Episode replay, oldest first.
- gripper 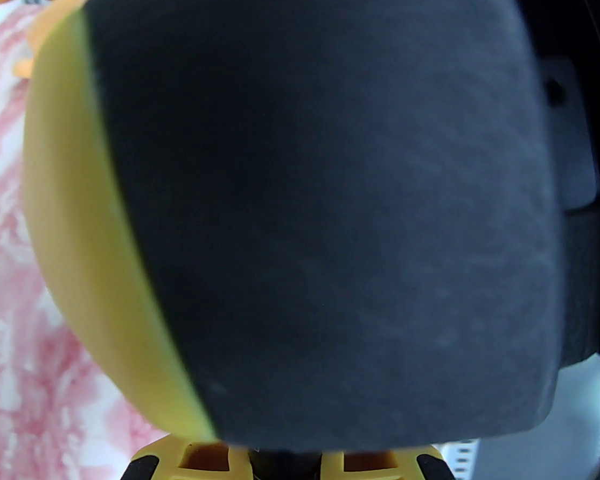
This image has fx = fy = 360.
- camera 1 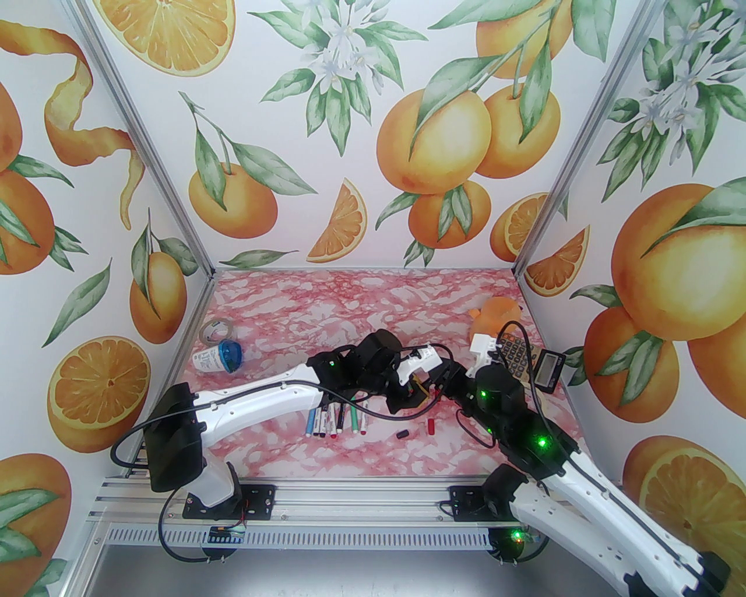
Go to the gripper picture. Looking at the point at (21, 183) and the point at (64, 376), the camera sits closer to the point at (64, 376).
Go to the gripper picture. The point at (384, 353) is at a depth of 1.0 inches.
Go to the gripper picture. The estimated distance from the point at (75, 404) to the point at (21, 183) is 8.6 inches.
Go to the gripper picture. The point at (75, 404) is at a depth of 8.6 inches.
